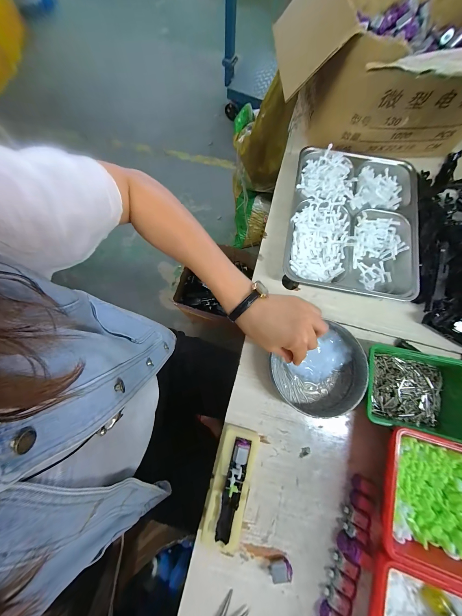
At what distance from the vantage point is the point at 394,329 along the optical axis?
36.6cm

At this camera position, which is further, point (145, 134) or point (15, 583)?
point (145, 134)

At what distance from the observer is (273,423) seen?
0.328 metres

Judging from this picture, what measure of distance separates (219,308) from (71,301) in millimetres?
594

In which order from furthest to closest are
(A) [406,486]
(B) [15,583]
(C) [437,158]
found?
1. (C) [437,158]
2. (A) [406,486]
3. (B) [15,583]

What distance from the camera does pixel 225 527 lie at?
27.5 centimetres

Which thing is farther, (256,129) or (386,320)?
(256,129)

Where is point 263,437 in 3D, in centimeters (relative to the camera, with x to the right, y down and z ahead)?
(4.9, 19.7, 32.4)

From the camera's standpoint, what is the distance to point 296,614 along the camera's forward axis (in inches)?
10.78

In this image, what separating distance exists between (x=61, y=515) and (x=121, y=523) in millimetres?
164

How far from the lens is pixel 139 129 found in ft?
4.232

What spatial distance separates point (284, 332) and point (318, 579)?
1.113ft

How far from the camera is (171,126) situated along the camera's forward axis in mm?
1300

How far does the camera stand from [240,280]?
0.880ft

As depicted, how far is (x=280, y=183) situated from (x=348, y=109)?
147 mm

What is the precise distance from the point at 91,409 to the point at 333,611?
39.1 cm

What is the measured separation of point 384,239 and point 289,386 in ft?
1.039

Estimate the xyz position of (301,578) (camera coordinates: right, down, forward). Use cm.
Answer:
(9.3, 36.1, 28.4)

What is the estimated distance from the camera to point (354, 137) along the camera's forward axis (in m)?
0.396

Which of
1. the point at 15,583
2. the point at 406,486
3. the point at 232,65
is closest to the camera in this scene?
the point at 15,583

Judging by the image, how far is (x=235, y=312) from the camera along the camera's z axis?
266 mm

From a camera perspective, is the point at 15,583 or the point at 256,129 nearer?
the point at 15,583

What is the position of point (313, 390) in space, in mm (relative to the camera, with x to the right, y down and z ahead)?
(131, 131, 340)
